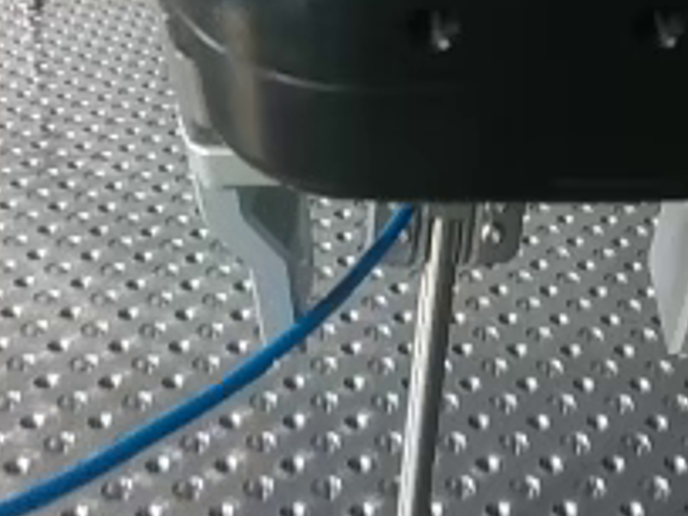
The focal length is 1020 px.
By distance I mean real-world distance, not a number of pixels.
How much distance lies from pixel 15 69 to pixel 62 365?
0.278 m

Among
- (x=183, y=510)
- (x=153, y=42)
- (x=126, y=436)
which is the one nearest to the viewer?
(x=183, y=510)

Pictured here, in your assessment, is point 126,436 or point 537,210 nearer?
point 126,436

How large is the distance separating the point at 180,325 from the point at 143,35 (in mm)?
316

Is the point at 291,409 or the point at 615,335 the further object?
the point at 615,335

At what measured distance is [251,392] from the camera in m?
0.339

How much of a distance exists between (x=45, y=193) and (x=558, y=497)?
10.45 inches

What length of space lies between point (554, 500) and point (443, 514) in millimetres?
35

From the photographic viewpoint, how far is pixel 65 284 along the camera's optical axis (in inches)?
15.38

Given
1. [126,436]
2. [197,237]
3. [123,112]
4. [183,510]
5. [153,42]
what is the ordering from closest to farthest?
[183,510], [126,436], [197,237], [123,112], [153,42]

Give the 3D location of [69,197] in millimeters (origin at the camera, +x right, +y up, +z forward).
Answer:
(-118, 26, 450)

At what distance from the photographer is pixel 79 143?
499 millimetres

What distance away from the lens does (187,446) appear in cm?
32.0

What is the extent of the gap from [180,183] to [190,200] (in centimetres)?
1.6

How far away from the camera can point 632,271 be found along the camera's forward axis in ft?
1.364

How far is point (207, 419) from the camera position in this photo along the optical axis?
0.327m

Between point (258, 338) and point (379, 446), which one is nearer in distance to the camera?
point (379, 446)

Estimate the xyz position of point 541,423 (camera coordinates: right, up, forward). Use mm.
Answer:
(65, -55, 334)

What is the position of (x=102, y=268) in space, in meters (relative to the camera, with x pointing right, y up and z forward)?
(-0.093, -0.004, 0.403)

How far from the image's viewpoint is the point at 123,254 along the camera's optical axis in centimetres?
41.1

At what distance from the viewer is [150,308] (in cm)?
37.9

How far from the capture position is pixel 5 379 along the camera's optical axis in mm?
341

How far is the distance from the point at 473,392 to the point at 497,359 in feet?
0.074
